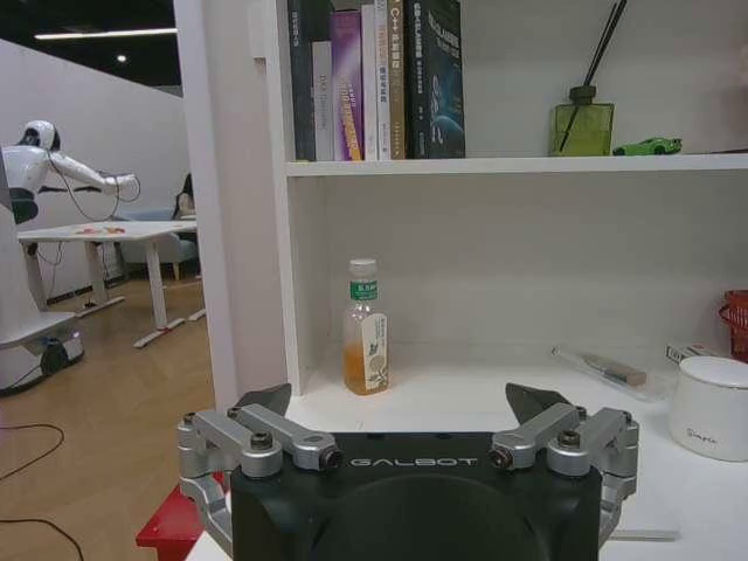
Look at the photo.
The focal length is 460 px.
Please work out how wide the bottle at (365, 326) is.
About 6.4 cm.
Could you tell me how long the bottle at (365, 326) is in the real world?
About 20.5 cm.
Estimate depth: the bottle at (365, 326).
About 67.4 cm.
